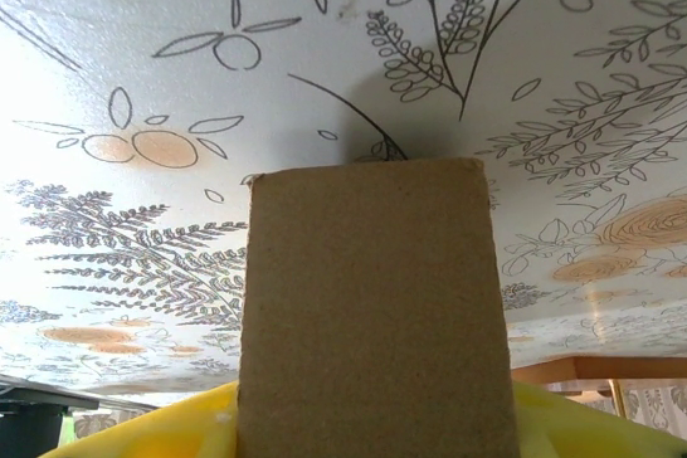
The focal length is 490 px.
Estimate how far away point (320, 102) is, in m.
0.08
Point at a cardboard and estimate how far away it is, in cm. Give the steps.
Position in the image: (378, 400)
Opposite edges: (242, 341), (506, 341)
Apparent span = 506 − 242 = 264 px
Actual span ≈ 4.0 cm
Depth = focal length × actual span / apparent span = 490 × 4.0 / 264 = 7.4 cm
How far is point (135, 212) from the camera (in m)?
0.11
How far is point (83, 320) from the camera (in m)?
0.21
